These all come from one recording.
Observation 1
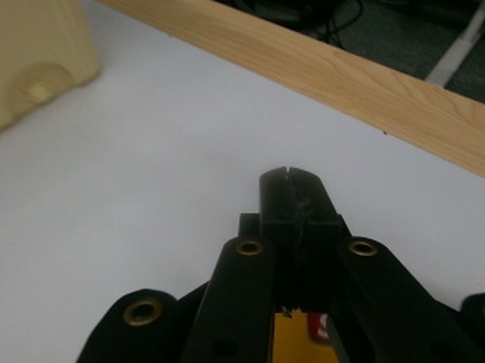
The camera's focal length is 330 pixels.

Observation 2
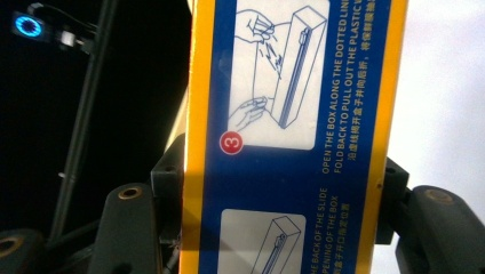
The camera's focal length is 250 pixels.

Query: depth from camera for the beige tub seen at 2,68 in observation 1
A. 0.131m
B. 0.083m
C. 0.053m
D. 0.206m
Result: D.
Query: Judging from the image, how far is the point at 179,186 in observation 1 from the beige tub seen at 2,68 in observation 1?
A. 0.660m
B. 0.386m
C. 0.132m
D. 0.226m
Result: C.
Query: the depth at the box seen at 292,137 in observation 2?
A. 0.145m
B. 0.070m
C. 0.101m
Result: B.
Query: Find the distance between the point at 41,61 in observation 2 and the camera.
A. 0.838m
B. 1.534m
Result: A.
